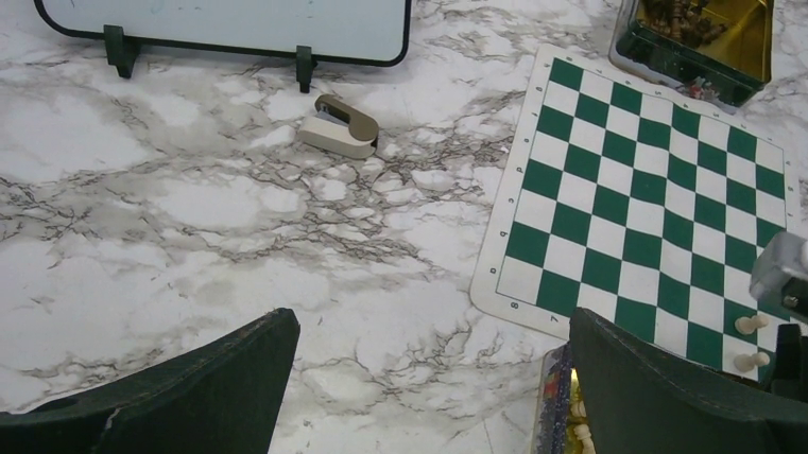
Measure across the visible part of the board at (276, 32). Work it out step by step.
Actual size: about 28.7 cm
Opposite edges: (61, 32), (408, 32)
Size in the image = 408 - 61 = 347 px
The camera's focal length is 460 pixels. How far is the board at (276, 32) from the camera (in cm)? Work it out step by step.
Distance = focal length * actual size / size in the image = 460 * 28.7 / 347 = 38.0 cm
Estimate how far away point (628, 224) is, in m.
0.451
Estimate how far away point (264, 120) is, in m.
0.412
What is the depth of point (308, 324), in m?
0.354
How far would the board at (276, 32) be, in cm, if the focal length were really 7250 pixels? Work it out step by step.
Distance = focal length * actual size / size in the image = 7250 * 28.7 / 347 = 599.6 cm
